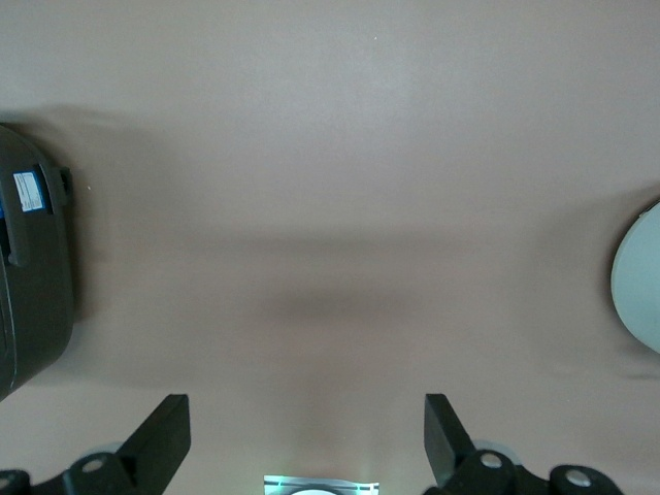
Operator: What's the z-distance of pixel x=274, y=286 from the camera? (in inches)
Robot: 23.0 inches from the camera.
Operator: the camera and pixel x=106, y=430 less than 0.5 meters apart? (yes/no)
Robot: no
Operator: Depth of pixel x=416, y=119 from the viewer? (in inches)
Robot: 20.2 inches or so.
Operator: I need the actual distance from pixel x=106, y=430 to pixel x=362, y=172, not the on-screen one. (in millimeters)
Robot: I'd say 597 millimeters.
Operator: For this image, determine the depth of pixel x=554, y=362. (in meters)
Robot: Somewhere near 0.594 meters.
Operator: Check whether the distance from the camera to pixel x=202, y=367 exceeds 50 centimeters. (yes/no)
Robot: yes
